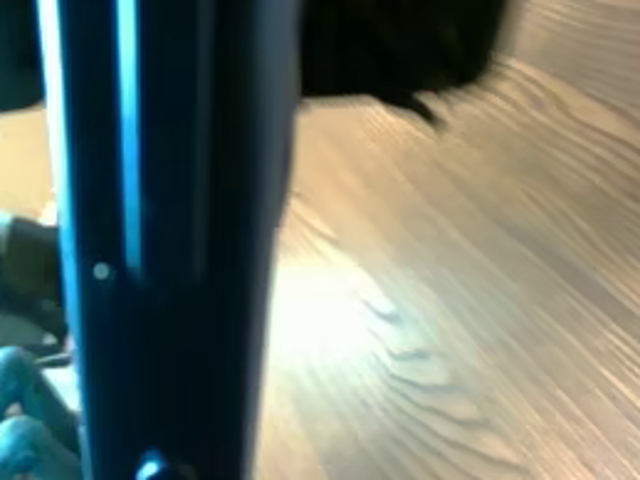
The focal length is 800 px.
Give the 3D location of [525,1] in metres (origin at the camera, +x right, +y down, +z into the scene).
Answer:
(0.110, -0.131, 0.460)

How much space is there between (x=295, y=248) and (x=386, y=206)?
109mm

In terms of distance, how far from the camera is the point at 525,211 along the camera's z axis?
43.0 cm

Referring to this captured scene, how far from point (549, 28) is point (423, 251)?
0.139 m

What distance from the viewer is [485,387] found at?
16.87 inches

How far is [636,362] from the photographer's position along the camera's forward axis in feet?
1.182

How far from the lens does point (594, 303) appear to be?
1.259 ft

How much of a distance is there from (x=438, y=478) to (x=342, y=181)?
222 millimetres

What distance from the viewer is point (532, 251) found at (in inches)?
16.53

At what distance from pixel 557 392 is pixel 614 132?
12.2 centimetres

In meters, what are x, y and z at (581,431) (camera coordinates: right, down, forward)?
(0.113, 0.084, 0.375)

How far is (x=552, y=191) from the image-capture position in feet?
1.368

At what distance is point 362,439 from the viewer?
503 mm

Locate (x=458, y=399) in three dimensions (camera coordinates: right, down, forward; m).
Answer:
(0.071, 0.084, 0.442)

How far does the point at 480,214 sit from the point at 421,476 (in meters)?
0.147

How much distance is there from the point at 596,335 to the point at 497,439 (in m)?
0.075

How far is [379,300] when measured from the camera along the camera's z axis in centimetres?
51.6

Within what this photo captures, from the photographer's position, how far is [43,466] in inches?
66.11
